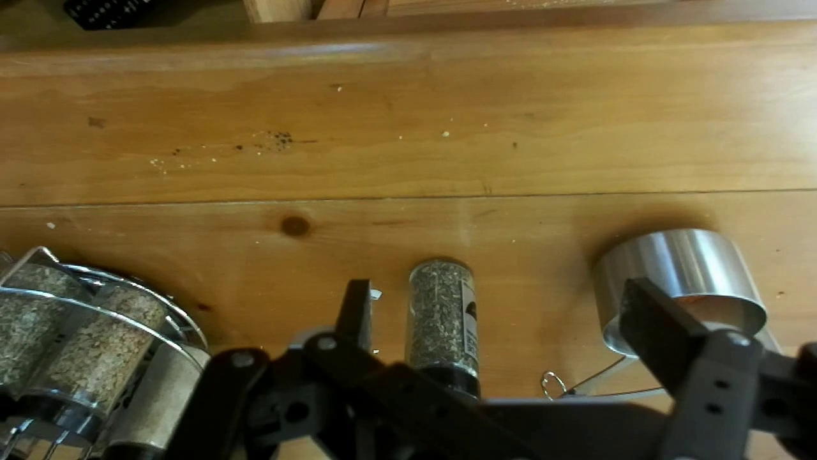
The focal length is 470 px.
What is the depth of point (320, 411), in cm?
11.6
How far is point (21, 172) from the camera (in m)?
0.263
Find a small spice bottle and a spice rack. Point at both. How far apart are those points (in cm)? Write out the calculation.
Small spice bottle: pixel (441, 339), depth ≈ 25.9 cm
Spice rack: pixel (89, 324), depth ≈ 27.9 cm
Gap in the image plane ≈ 20.8 cm
Depth gap = 27.9 - 25.9 = 2.0 cm
Straight-line distance = √(gap in the image plane² + depth gap²) = √(20.8² + 2.0²) = 20.9 cm
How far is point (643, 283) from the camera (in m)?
0.148
